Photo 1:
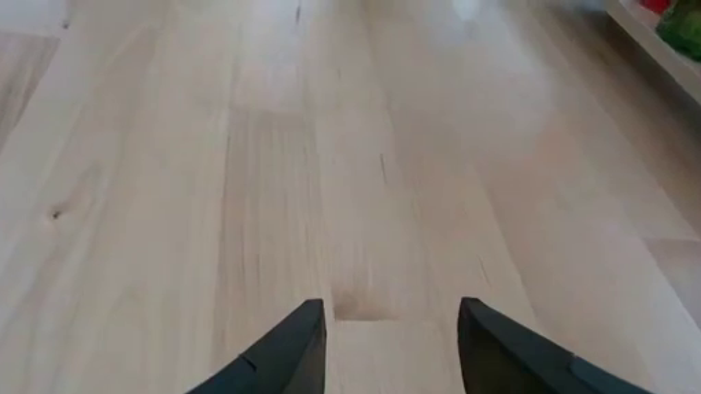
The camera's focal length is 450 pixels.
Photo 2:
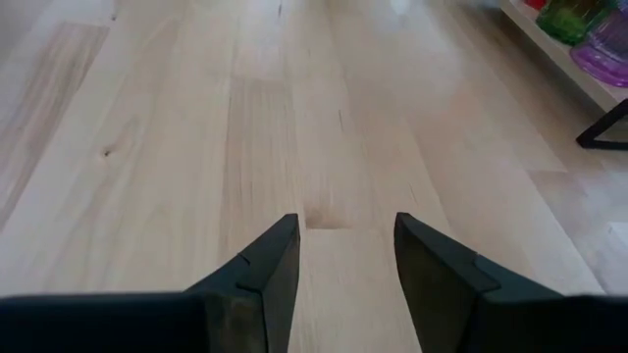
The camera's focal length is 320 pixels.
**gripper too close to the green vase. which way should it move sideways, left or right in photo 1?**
Left.

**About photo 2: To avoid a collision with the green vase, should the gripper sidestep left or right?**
Left.

